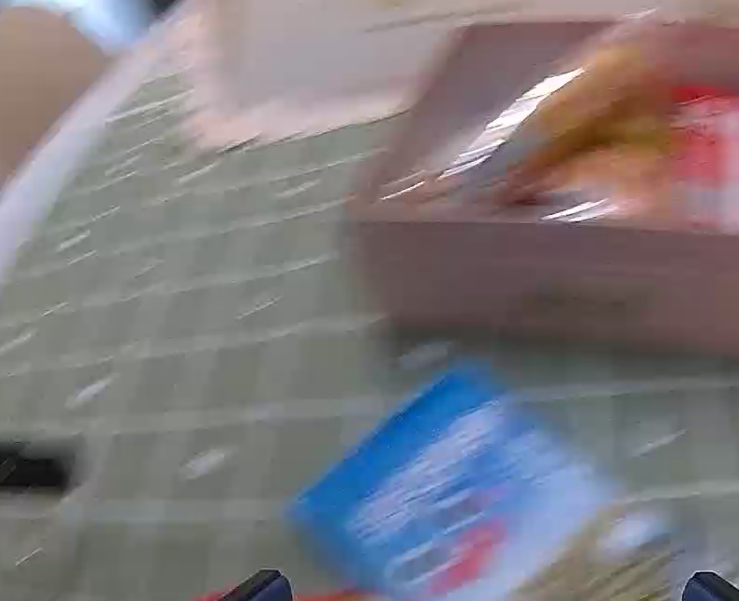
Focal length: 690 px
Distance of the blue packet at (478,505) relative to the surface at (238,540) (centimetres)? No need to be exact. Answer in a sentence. The surface at (238,540) and the blue packet at (478,505) sit about 11 centimeters from each other.
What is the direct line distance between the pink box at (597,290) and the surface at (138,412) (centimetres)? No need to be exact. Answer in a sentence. From the pink box at (597,290) to the surface at (138,412) it is 23 centimeters.
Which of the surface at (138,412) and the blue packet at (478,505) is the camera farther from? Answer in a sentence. Between the surface at (138,412) and the blue packet at (478,505), the more distant from the lens is the surface at (138,412).
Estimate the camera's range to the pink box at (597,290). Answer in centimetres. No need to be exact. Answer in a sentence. The camera sees the pink box at (597,290) at a depth of 27 centimeters.
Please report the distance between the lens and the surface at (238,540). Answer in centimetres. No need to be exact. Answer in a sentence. The surface at (238,540) has a depth from the camera of 27 centimeters.
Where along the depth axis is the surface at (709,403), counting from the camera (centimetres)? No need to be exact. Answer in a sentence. From the viewpoint of this photo, the surface at (709,403) is 25 centimeters away.
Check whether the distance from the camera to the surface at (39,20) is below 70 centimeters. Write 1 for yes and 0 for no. 0
